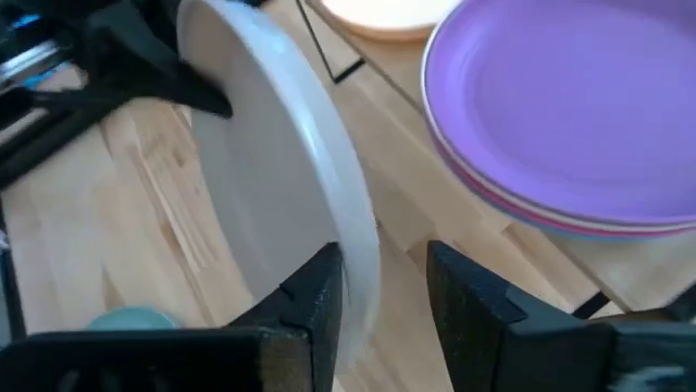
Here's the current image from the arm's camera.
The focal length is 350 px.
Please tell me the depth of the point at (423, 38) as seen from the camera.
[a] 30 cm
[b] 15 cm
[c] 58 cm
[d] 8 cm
[a]
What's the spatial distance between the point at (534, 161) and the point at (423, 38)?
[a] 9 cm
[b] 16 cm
[b]
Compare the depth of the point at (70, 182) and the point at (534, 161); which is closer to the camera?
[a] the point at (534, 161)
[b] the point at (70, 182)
[a]
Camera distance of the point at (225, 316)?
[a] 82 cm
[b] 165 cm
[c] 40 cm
[c]
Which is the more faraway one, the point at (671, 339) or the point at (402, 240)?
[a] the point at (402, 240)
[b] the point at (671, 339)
[a]
